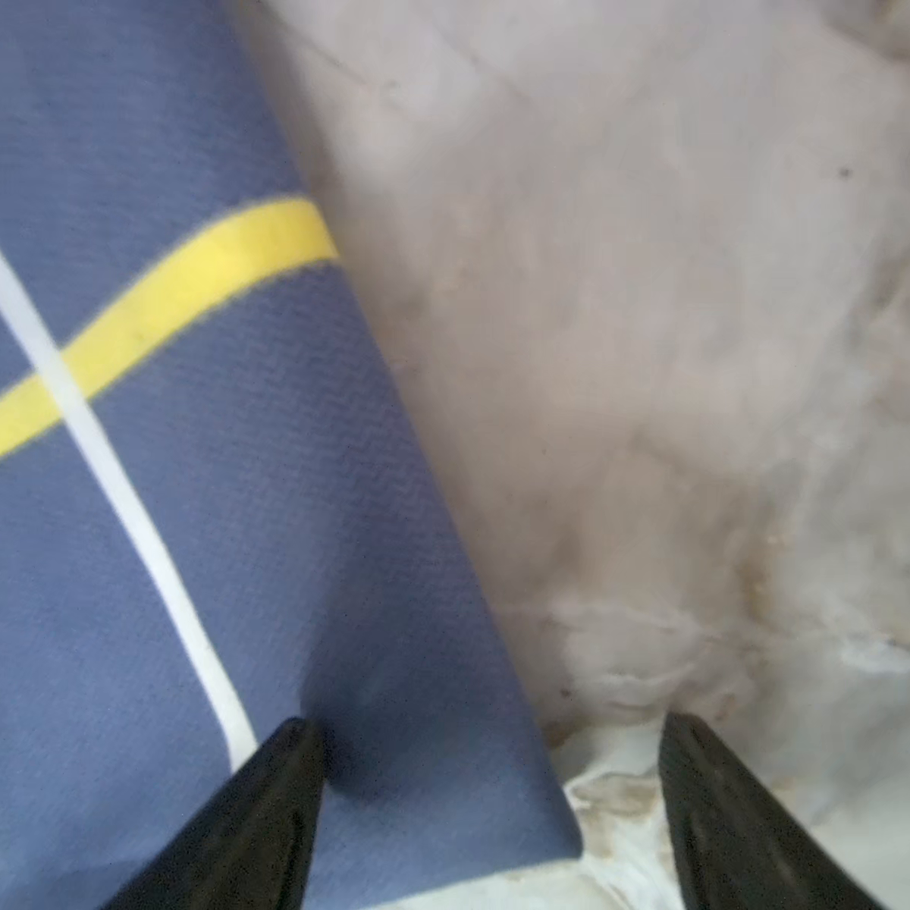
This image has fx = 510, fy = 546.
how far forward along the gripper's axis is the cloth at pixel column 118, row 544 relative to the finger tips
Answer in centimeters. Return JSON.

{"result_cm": 1.5}

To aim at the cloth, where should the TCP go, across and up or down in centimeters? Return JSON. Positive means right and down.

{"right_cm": -7.1, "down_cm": -3.1}

